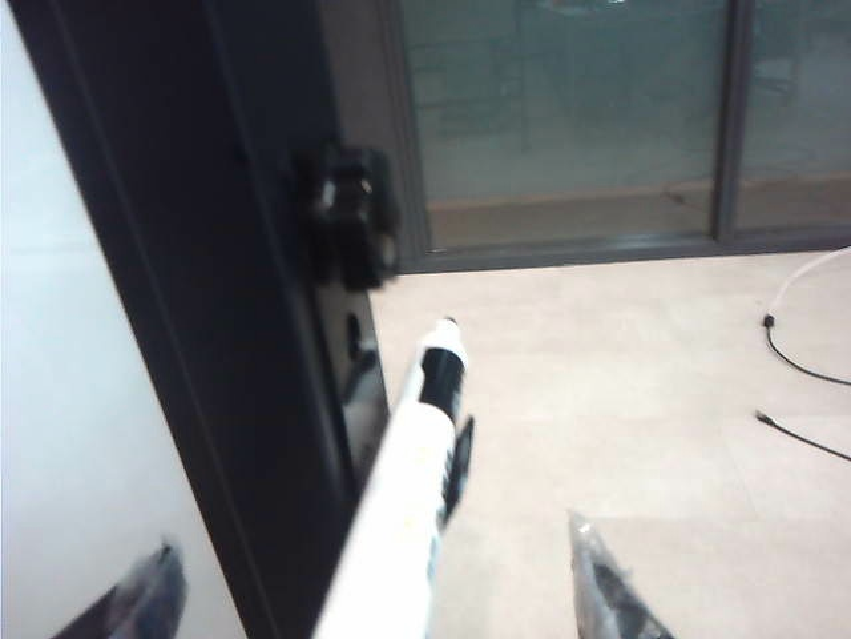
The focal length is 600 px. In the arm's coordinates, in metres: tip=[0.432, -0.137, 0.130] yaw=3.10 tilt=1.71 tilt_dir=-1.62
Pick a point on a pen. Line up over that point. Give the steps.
Pen: pixel (402, 505)
Where the gripper would land: (376, 553)
Offset right in the image ~ 0.004 m
Offset up in the image ~ 0.007 m
Image right, in the arm's axes = (cos(yaw), sin(yaw)) = (cos(3.10), sin(3.10)) = (-0.999, 0.042)
Image up, in the arm's axes = (-sin(yaw), cos(yaw)) = (-0.042, -0.999)
Move = offset right * image right + offset up * image up = 0.004 * (-0.999, 0.042) + 0.007 * (-0.042, -0.999) = (-0.004, -0.007) m
New position = tip + move = (0.432, -0.137) + (-0.004, -0.007) = (0.428, -0.144) m
Distance to move = sqrt((-0.004)**2 + (-0.007)**2) = 0.008 m
Lined up before the move (within 0.02 m)? 0.008 < 0.02, so yes
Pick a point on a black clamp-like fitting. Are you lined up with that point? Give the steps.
Black clamp-like fitting: pixel (349, 214)
Where the gripper would land: (376, 553)
Offset right in the image ~ 0.001 m
Offset up in the image ~ 0.014 m
Image right, in the arm's axes = (cos(yaw), sin(yaw)) = (cos(3.10), sin(3.10)) = (-0.999, 0.042)
Image up, in the arm's axes = (-sin(yaw), cos(yaw)) = (-0.042, -0.999)
Move = offset right * image right + offset up * image up = 0.001 * (-0.999, 0.042) + 0.014 * (-0.042, -0.999) = (-0.002, -0.014) m
New position = tip + move = (0.432, -0.137) + (-0.002, -0.014) = (0.430, -0.151) m
Distance to move = sqrt((-0.002)**2 + (-0.014)**2) = 0.014 m
Lined up (within 0.02 m)? 0.014 < 0.02, so yes
